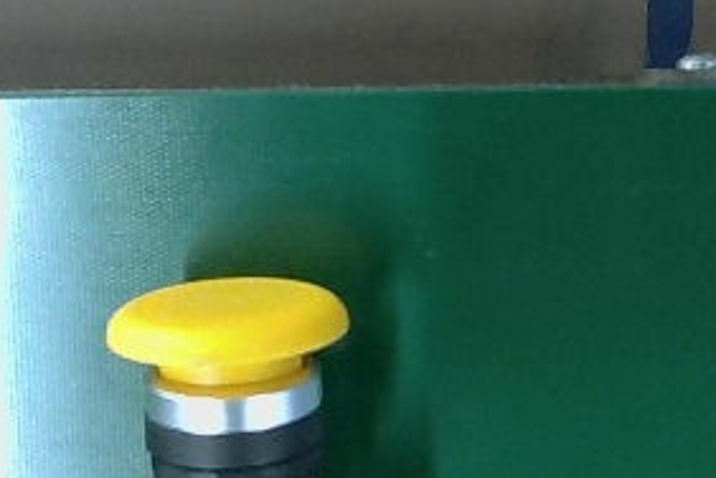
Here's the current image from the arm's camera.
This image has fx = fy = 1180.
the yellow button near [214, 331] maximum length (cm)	4
